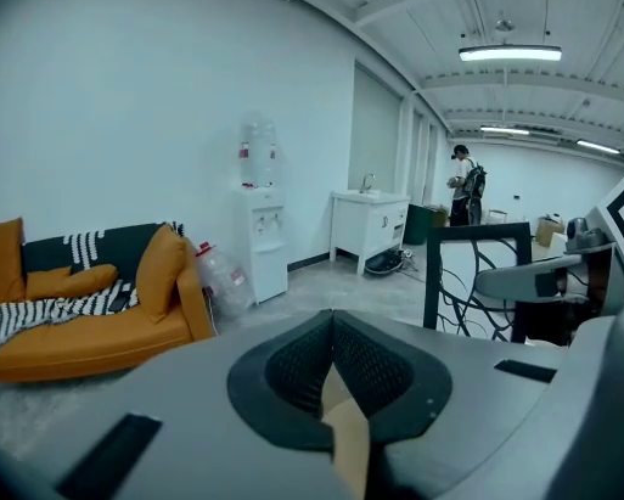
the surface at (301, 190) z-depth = 168.9 centimeters
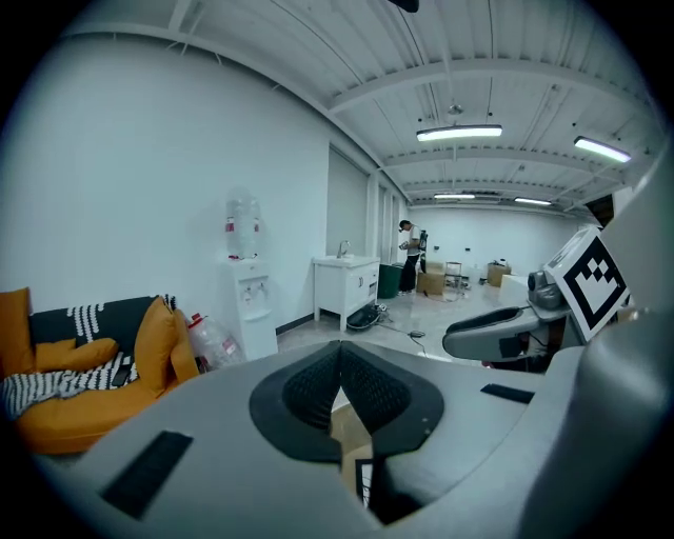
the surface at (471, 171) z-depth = 286.8 centimeters
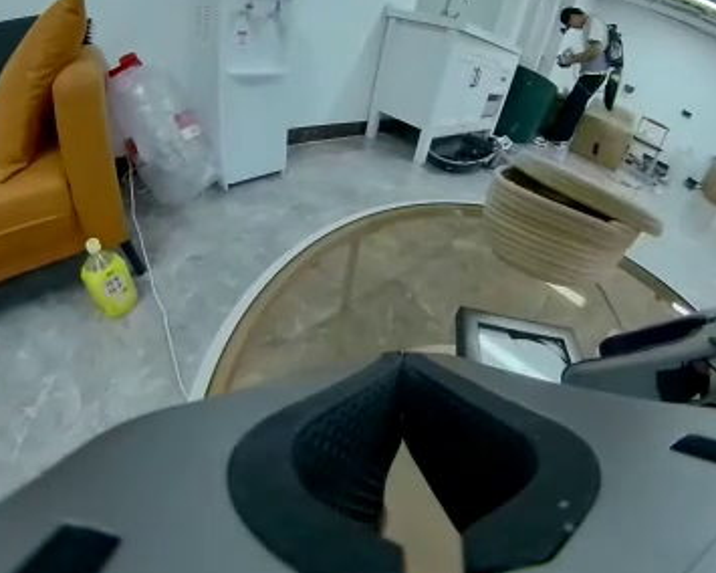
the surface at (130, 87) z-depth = 72.8 centimeters
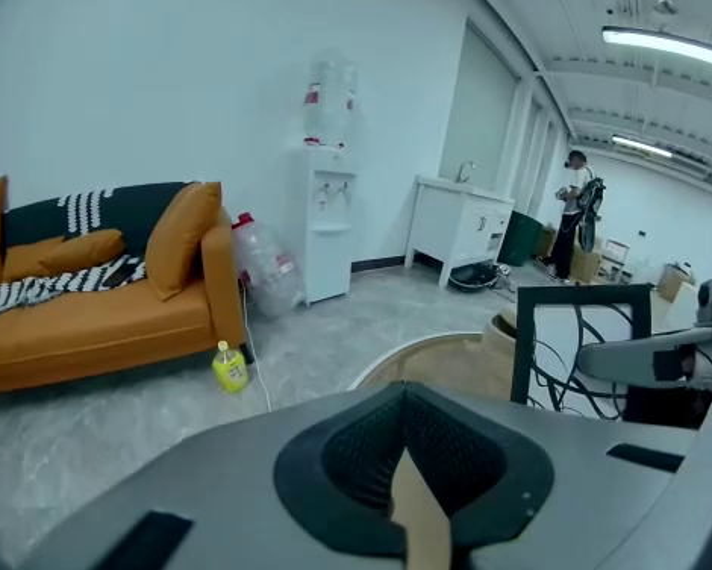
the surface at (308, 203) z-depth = 111.6 centimeters
